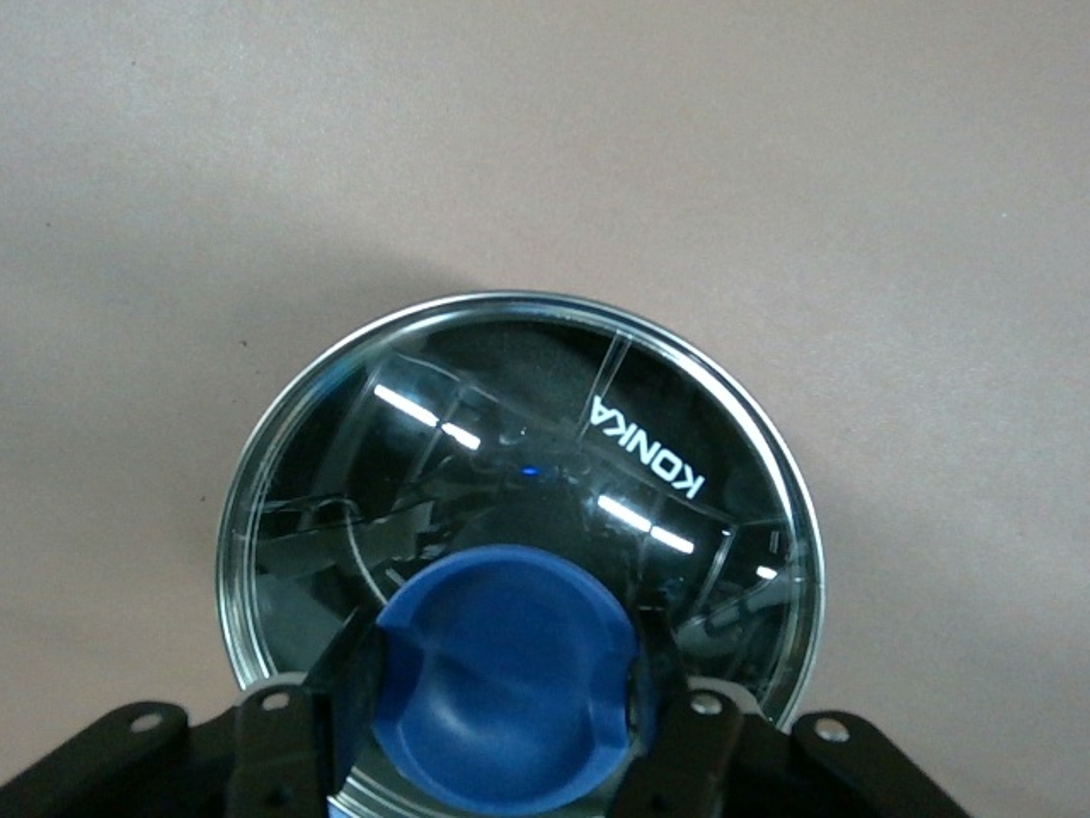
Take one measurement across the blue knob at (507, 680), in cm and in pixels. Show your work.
Physical size ≈ 5.1 cm
Endpoints: (383, 676), (629, 684)
Size in the image = √((629 - 383)² + (684 - 676)²) = 246 px
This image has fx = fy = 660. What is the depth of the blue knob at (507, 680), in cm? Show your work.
Distance from the camera = focal length × physical size / size in the image = 660 × 5.1 / 246 = 13.7 cm
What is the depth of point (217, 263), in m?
0.258
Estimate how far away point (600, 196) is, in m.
0.251
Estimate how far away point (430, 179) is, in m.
0.252
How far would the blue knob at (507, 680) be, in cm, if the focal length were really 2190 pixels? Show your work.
Distance from the camera = focal length × physical size / size in the image = 2190 × 5.1 / 246 = 45.4 cm
